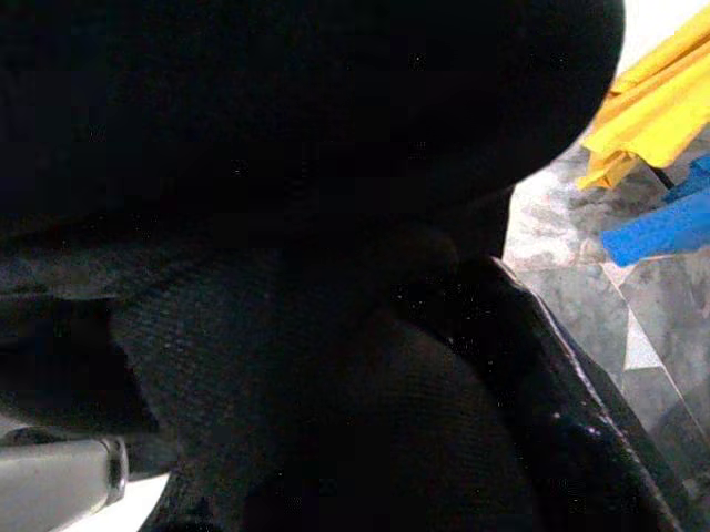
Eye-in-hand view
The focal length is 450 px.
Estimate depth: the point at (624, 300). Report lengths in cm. Roughly 91.1 centimetres.
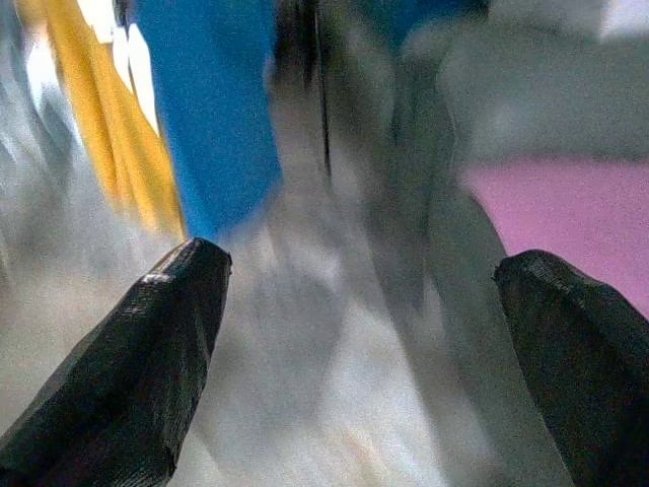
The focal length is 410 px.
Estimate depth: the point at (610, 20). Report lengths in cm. Roughly 62.7 centimetres.
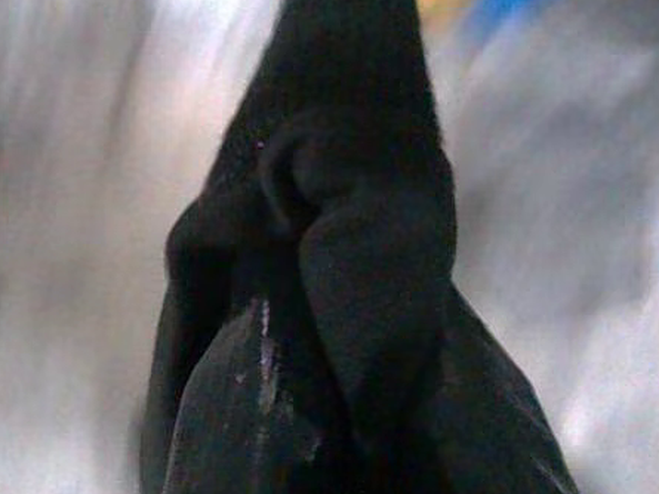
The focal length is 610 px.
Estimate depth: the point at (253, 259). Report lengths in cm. Roughly 7.9 centimetres.
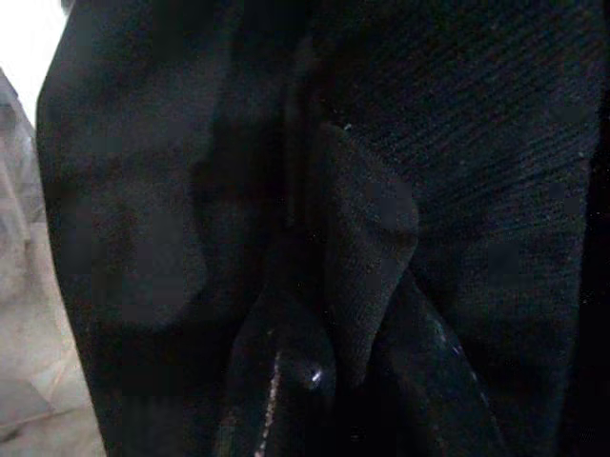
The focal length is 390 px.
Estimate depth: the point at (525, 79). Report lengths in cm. Roughly 6.0 centimetres.
